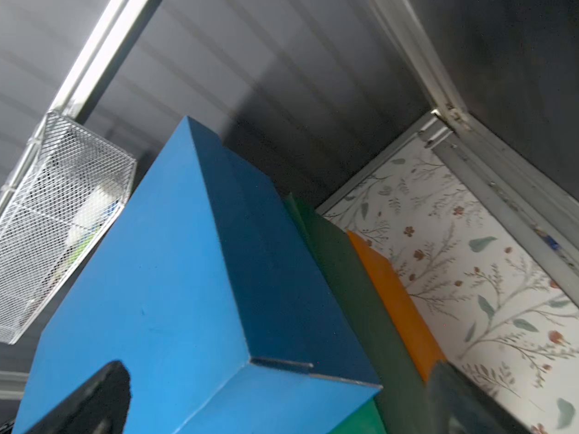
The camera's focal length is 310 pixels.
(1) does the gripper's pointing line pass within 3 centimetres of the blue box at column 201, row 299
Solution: no
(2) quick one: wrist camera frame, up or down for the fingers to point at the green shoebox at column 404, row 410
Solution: down
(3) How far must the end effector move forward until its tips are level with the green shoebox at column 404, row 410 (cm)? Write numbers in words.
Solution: eight centimetres
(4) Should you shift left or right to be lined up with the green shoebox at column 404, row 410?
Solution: right
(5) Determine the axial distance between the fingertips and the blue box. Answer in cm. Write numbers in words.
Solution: seven centimetres
